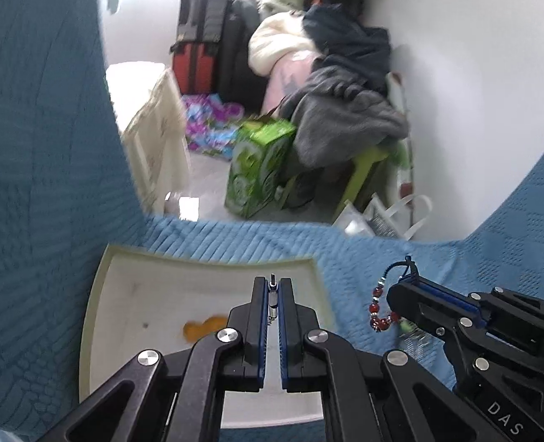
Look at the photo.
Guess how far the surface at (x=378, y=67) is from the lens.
747 mm
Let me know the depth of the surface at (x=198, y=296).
339 mm
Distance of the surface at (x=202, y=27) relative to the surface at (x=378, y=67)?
977 mm
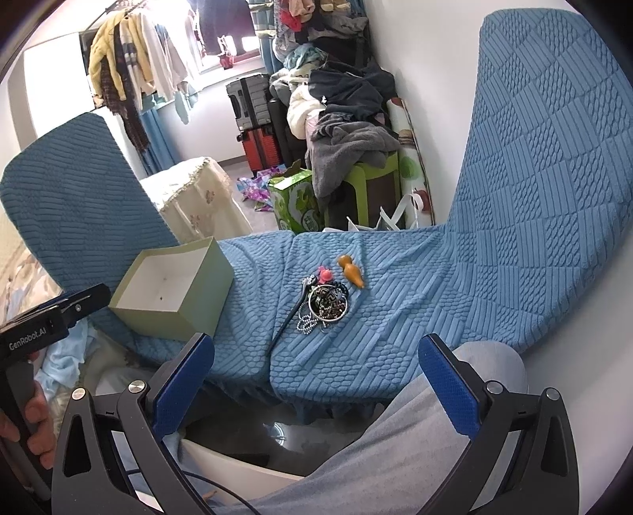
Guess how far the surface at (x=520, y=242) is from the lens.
253 mm
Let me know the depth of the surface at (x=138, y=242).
502 mm
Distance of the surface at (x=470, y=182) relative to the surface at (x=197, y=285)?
536 mm
